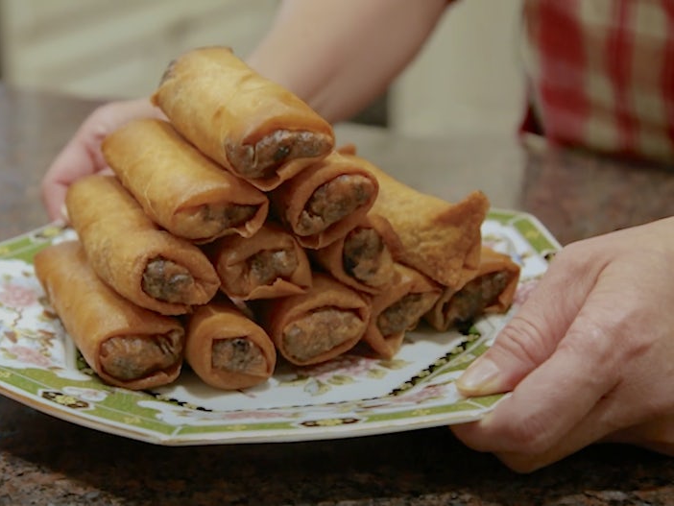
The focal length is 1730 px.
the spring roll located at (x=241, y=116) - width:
3.9 centimeters
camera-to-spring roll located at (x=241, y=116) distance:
70.2 centimeters
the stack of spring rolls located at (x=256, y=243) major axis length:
20.1 centimeters
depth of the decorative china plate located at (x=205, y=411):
71.2 centimeters
